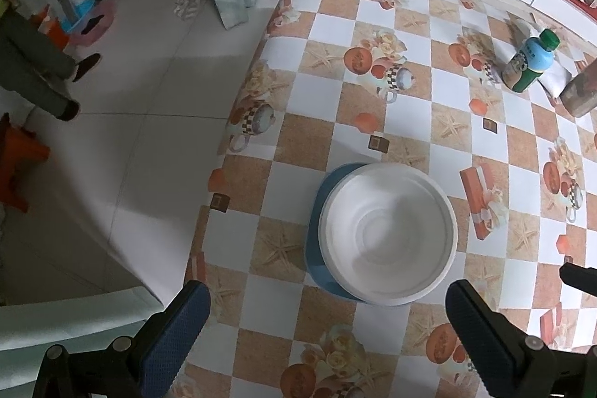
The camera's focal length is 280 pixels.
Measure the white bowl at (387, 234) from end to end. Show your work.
Actual span ≈ 13.3 cm
Edges: (370, 304), (395, 163)
Span in the image = √((395 − 370)² + (304 − 163)²) = 143 px
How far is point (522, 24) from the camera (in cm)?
36.0
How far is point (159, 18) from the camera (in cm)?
108.0
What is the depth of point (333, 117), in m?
0.342
